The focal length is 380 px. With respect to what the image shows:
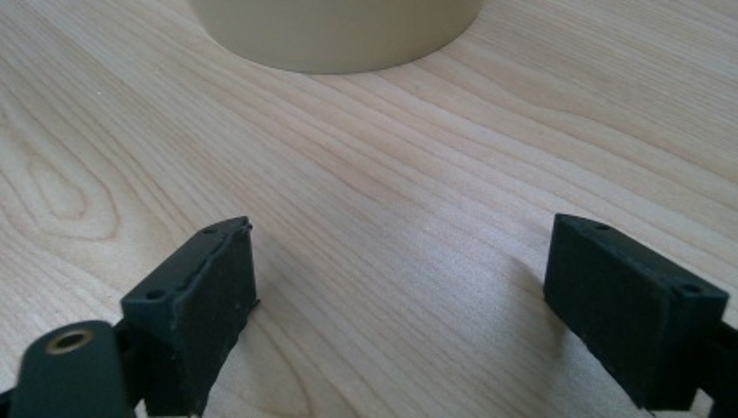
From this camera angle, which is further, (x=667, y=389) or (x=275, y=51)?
(x=275, y=51)

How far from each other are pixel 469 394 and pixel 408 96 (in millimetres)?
97

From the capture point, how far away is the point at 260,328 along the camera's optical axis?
0.097 meters

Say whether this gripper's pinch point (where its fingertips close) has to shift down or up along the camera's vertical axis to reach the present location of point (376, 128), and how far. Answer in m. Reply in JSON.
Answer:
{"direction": "up", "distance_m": 0.036}

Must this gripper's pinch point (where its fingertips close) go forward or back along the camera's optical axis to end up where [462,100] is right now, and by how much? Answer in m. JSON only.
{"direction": "forward", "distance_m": 0.023}

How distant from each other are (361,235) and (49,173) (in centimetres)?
10.3

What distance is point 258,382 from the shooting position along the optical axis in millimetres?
91

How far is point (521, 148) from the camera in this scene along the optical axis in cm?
12.5

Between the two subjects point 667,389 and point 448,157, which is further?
point 448,157

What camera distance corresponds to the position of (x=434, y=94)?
13.6cm

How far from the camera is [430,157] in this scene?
123 mm

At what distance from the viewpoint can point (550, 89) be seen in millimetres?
138

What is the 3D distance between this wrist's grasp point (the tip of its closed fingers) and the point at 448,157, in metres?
0.033

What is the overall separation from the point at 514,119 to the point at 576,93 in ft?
0.093

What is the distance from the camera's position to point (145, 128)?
129mm

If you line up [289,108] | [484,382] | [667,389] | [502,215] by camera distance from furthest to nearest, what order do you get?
[289,108] > [502,215] > [484,382] > [667,389]

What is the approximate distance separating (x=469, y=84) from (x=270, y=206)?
0.084 metres

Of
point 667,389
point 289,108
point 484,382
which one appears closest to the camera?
point 667,389

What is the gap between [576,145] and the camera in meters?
0.126

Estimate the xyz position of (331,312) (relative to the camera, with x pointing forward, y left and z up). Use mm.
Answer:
(99, 9, -27)

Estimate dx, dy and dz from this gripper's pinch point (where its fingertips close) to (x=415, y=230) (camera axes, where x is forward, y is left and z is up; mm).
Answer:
(-2, -5, 2)

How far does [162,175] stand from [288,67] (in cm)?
5.9

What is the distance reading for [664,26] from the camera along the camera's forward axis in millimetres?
155

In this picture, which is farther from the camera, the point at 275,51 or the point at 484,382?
the point at 275,51

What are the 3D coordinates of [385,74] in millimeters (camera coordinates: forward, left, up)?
(142, -7, 51)

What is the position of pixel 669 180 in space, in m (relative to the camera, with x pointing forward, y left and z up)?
(0.119, -0.096, 0.010)

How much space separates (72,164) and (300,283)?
0.285 feet
